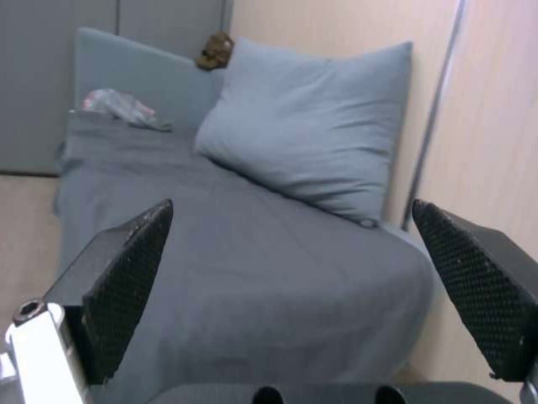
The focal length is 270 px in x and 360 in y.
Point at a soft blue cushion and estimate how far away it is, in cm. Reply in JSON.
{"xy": [307, 125], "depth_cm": 82.2}
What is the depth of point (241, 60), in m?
1.024
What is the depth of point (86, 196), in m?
0.446
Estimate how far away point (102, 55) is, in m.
1.254
